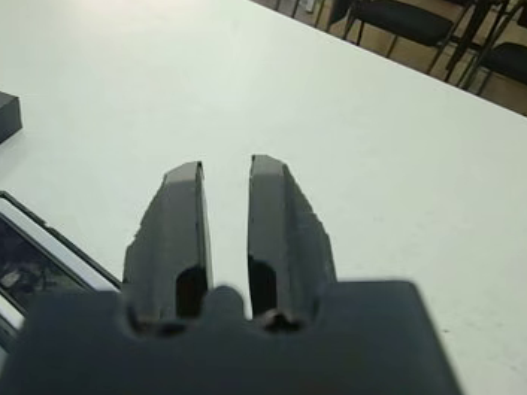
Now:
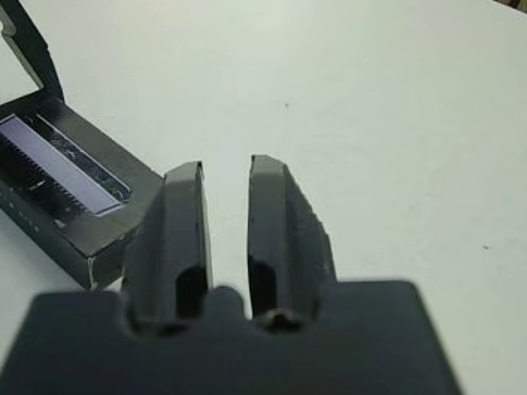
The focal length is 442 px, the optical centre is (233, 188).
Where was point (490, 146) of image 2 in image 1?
[438, 225]
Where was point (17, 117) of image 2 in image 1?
moved
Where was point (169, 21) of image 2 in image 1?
[131, 99]
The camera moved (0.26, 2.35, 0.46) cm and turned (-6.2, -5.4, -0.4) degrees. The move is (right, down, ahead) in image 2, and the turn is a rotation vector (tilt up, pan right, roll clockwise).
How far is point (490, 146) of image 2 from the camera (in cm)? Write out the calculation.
Match in image 1: (438, 225)
Lens distortion: small
Corrected for the turn = (438, 225) rotated by (6.2, 5.4, 0.4) degrees = (490, 179)
Disparity in y = 179 − 146 = 33 px
Pixels from centre = 179 − 188 = -9 px
Depth = (focal length × move down − pixels from centre × move ahead) / disparity = (442 × 2.35 − (-9) × 0.46) / 33 = (1038.7 − (-4.14)) / 33 = 1042.84 / 33 = 31.6 cm
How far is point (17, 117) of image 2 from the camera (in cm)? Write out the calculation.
Match in image 1: it moved, so can't triangulate
Estimated depth ≈ 23.2 cm
